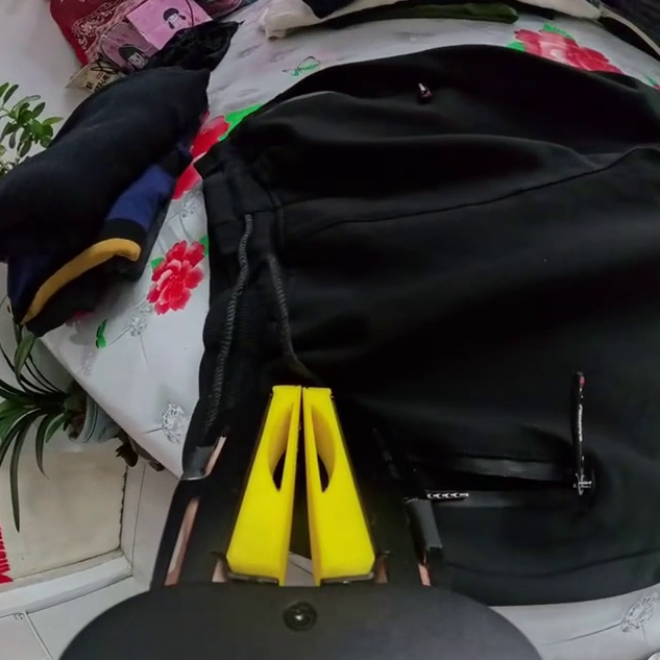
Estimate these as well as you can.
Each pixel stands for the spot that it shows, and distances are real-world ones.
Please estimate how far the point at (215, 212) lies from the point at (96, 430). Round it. 0.91 m
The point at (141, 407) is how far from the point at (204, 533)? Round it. 0.21 m
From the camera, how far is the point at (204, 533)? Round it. 0.05 m
